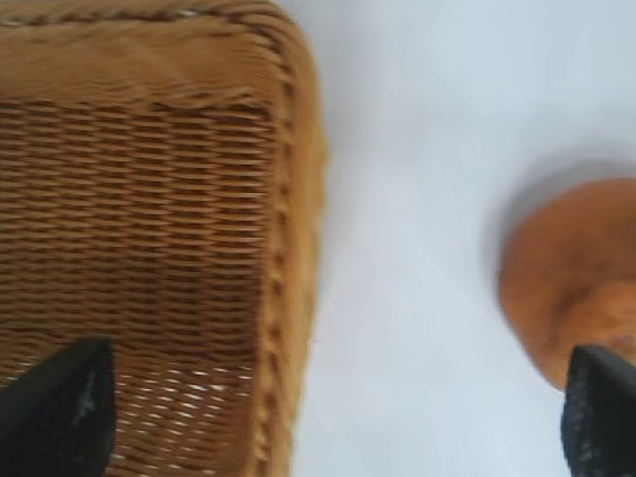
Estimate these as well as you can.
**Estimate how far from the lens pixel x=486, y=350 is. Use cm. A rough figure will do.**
29 centimetres.

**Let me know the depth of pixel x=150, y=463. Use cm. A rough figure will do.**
It's roughly 27 centimetres from the lens.

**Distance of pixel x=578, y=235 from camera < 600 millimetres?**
Yep.

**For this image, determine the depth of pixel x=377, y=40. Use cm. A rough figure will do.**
I'd estimate 30 centimetres.

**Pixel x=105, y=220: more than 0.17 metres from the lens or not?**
Yep.

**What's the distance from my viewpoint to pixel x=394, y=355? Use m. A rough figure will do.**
Looks like 0.31 metres.

